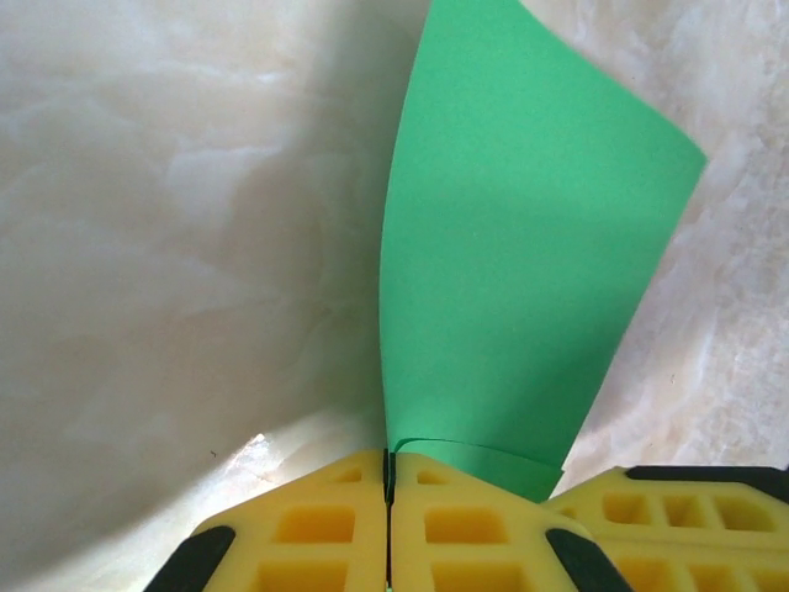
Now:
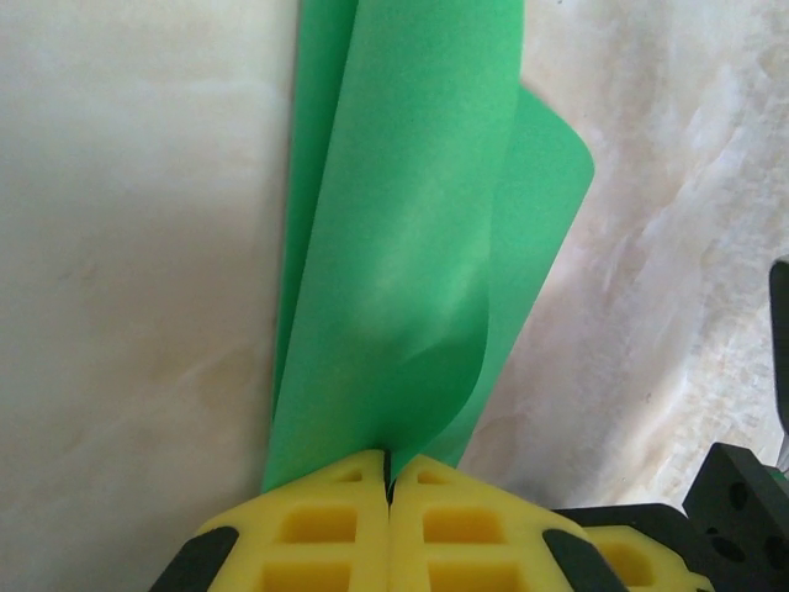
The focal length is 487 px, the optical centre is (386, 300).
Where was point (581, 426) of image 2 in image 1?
[623, 381]
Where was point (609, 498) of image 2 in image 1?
[639, 458]
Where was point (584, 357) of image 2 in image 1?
[629, 324]
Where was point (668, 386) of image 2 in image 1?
[688, 376]
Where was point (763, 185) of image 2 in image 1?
[764, 228]
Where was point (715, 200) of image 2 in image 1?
[726, 230]
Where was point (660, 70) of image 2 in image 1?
[689, 128]
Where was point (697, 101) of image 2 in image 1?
[713, 153]
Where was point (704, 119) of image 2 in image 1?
[719, 166]
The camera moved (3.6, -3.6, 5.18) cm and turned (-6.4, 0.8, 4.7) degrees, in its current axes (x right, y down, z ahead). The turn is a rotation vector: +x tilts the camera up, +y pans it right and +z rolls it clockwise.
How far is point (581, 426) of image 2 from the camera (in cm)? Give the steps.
Match in image 1: (623, 381)
Lens distortion: small
Corrected for the turn = (623, 381) rotated by (6.4, -0.8, -4.7) degrees = (616, 307)
Disparity in y = 307 - 426 = -119 px
Pixels from centre = 307 - 300 = 7 px
Depth = (focal length * move down - pixels from centre * move ahead) / disparity = (487 * (-3.6) - 7 * 5.18) / (-119) = (-1753.2 - 36.26) / (-119) = -1789.46 / (-119) = 15.0 cm
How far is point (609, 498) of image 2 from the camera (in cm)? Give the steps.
Match in image 1: (639, 458)
Lens distortion: small
Corrected for the turn = (639, 458) rotated by (6.4, -0.8, -4.7) degrees = (633, 379)
Disparity in y = 379 - 498 = -119 px
Pixels from centre = 379 - 300 = 79 px
Depth = (focal length * move down - pixels from centre * move ahead) / disparity = (487 * (-3.6) - 79 * 5.18) / (-119) = (-1753.2 - 409.22) / (-119) = -2162.42 / (-119) = 18.2 cm
